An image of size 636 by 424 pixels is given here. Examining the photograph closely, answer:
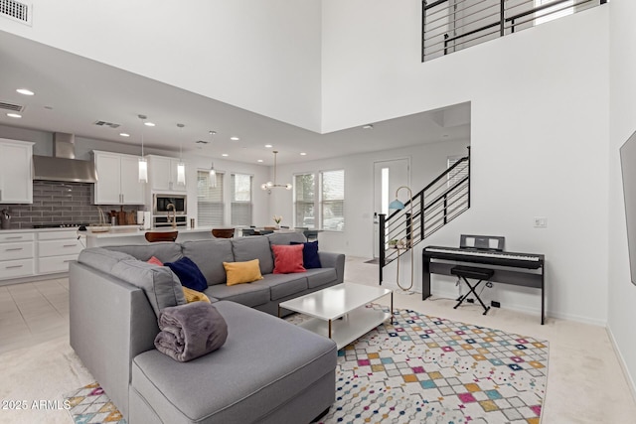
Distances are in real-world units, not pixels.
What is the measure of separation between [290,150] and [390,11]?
11.4ft

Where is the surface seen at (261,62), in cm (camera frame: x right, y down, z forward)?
(-84, -226, 465)

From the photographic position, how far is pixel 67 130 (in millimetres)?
5648

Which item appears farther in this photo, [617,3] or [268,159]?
[268,159]

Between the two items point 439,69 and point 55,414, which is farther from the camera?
point 439,69

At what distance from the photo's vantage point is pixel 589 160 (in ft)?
11.1

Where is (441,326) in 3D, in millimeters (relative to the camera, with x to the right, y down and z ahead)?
(1313, 1213, 3281)

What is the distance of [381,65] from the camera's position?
502cm

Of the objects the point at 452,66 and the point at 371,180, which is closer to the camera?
the point at 452,66

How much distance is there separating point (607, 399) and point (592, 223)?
2.07 metres

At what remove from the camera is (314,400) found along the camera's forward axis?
1.75m

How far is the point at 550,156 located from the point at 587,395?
8.50 feet

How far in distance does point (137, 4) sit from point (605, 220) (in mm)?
5526

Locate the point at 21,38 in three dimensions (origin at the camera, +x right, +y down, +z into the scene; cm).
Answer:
(-251, -147, 261)

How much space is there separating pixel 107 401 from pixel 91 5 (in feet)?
11.3

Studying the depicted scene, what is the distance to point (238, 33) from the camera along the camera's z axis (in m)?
4.32

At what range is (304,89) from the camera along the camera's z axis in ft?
17.6

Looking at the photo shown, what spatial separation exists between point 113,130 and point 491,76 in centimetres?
619

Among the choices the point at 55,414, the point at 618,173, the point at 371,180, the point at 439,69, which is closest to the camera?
the point at 55,414

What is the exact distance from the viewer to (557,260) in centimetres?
359

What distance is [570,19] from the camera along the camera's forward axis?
3.50 m

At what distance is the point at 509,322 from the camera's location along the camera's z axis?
3.42m

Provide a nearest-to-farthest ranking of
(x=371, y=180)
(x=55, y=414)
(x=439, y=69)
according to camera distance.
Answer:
(x=55, y=414), (x=439, y=69), (x=371, y=180)
